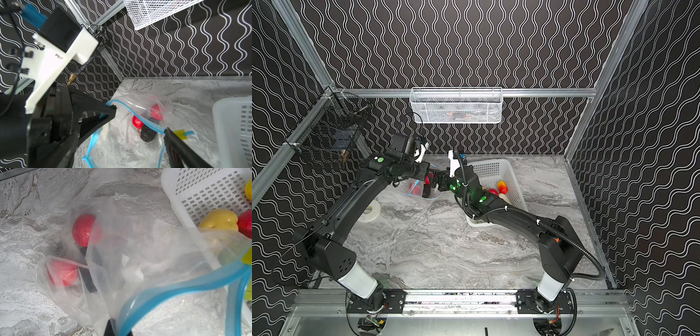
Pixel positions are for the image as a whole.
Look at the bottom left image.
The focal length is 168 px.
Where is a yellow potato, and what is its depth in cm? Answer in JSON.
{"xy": [219, 220], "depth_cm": 31.6}
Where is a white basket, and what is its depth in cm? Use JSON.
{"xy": [165, 179], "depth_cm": 28.9}
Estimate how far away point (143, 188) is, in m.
0.401
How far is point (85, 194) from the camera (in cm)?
40.5
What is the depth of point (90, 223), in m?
0.336
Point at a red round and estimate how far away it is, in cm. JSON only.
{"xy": [85, 233], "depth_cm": 33.0}
